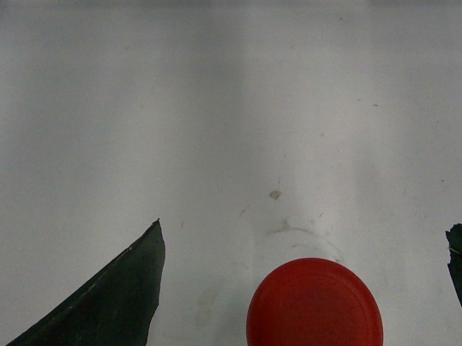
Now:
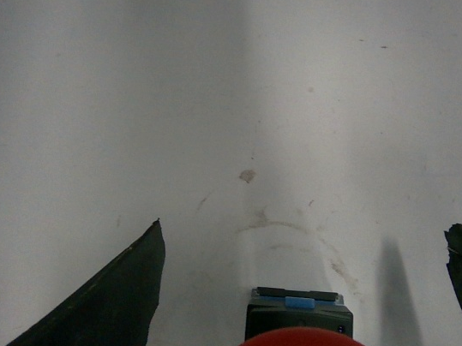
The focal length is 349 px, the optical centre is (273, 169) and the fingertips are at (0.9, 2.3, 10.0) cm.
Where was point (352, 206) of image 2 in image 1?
[351, 219]
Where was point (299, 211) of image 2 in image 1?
[312, 221]
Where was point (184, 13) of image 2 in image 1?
[231, 78]
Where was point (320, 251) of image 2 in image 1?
[327, 250]
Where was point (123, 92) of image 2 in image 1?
[186, 134]
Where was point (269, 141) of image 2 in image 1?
[291, 170]
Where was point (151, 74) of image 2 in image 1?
[206, 121]
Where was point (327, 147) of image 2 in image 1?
[333, 176]
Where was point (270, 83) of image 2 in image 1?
[292, 129]
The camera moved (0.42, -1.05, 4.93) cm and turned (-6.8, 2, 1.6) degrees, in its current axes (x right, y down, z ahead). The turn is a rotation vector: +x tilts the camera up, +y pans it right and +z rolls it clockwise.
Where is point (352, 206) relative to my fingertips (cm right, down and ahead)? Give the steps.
Match in image 1: (351, 219)
Lens distortion: small
Without the rotation = (351, 219) rotated by (6.8, -2, -1.6) degrees = (338, 175)
Shift in y = 175 - 206 = -31 px
Pixels from centre = 175 - 169 = 6 px
Depth = (focal length · move down - pixels from centre · move ahead) / shift = (349 · (-1.05) - 6 · 4.93) / (-31) = (-366.45 - 29.58) / (-31) = -396.03 / (-31) = 12.8 cm
Right of the camera = (x - centre x) · depth / focal length = (352 - 273) · 12.8 / 349 = 2.9 cm
Down from the camera = (y - centre y) · depth / focal length = (206 - 169) · 12.8 / 349 = 1.4 cm
From the fingertips = (right, down, depth) - fingertips = (2.9, 1.4, 12.8) - (0.9, 2.3, 10.0) = (2.0, -0.9, 2.8) cm
Would closing now pinch that exact spot? no
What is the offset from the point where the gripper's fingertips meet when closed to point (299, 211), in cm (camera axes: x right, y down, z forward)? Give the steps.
Match in image 1: (312, 221)
Lens distortion: small
Without the rotation = (312, 221) rotated by (6.8, -2, -1.6) degrees = (300, 178)
Shift in y = 178 - 211 = -33 px
Pixels from centre = 178 - 169 = 9 px
Depth = (focal length · move down - pixels from centre · move ahead) / shift = (349 · (-1.05) - 9 · 4.93) / (-33) = (-366.45 - 44.37) / (-33) = -410.82 / (-33) = 12.4 cm
Right of the camera = (x - centre x) · depth / focal length = (299 - 273) · 12.4 / 349 = 0.9 cm
Down from the camera = (y - centre y) · depth / focal length = (211 - 169) · 12.4 / 349 = 1.5 cm
From the fingertips = (right, down, depth) - fingertips = (0.9, 1.5, 12.4) - (0.9, 2.3, 10.0) = (0.0, -0.8, 2.4) cm
Would closing now pinch that exact spot? no
